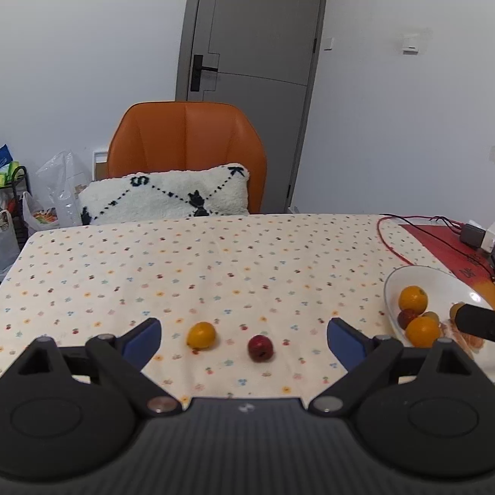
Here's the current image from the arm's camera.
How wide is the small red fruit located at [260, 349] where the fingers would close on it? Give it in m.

0.023 m

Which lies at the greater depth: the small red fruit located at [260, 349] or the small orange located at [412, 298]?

The small orange

